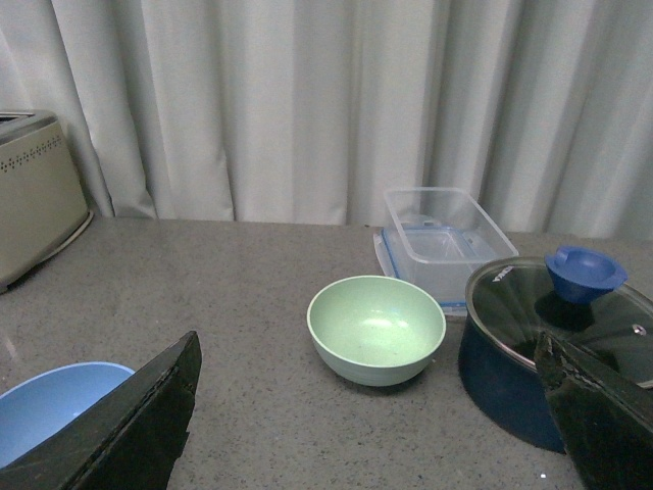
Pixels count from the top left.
> If every pixel's x were replaced by width minus x, which side would the blue bowl located at [44, 403] land on, right or left?
right
> Would the left arm have the shorter reach to the blue bowl located at [44, 403], if arms stood at the photo's left and right edges?
yes
